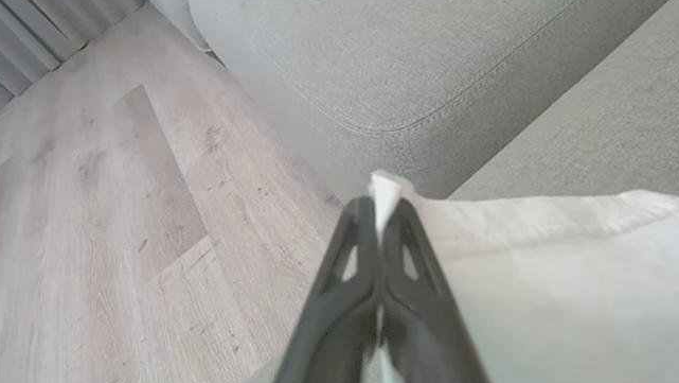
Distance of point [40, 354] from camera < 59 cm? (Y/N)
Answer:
N
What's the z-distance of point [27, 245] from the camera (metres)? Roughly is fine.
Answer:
1.55 m
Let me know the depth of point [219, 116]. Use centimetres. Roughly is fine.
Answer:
149 cm
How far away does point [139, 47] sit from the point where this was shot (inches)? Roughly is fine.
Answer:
98 in
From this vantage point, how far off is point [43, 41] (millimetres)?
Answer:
3052 mm
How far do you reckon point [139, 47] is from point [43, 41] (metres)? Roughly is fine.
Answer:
0.96 m
